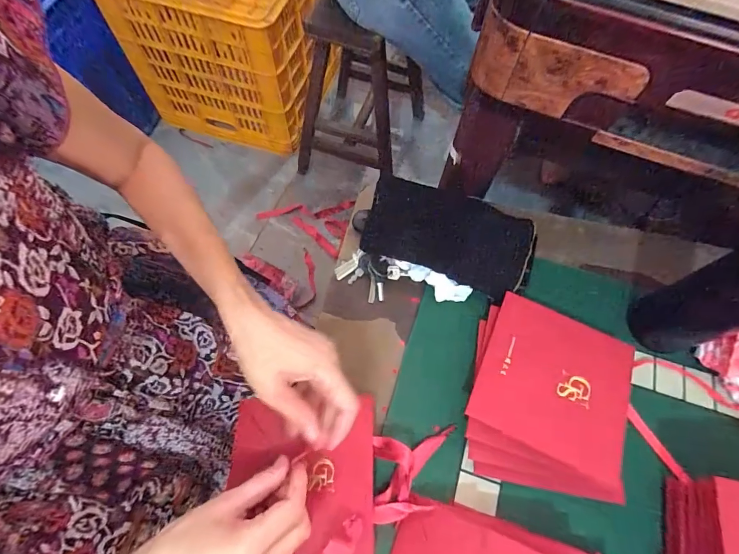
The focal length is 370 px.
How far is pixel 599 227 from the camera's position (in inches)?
18.85

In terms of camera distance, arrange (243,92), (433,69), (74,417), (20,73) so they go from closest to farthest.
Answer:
(20,73)
(74,417)
(433,69)
(243,92)

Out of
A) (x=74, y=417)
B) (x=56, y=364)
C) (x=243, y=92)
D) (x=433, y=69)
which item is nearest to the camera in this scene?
(x=56, y=364)

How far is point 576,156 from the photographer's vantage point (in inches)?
16.27

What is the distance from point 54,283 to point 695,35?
19.59 inches

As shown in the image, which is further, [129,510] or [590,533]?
[129,510]

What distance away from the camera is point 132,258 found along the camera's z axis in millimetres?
422

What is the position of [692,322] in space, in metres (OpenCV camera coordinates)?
(0.317, 0.044, 0.362)

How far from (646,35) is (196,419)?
0.567 metres

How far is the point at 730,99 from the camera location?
0.930 feet

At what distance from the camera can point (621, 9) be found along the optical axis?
10.29 inches

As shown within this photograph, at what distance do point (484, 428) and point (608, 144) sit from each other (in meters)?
0.295

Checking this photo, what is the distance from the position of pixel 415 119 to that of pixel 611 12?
931 millimetres

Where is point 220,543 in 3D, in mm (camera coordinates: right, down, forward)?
(-106, 190, 264)

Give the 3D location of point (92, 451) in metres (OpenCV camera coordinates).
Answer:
(-0.266, 0.167, 0.355)

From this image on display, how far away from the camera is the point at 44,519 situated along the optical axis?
1.207 feet

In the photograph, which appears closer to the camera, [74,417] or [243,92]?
[74,417]

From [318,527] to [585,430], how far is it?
10.10 inches

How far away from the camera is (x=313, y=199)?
1064mm

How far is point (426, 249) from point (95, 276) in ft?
1.089

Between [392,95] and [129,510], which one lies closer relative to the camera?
[129,510]

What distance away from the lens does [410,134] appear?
3.921 ft

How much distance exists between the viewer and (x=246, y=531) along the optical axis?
27.0 centimetres
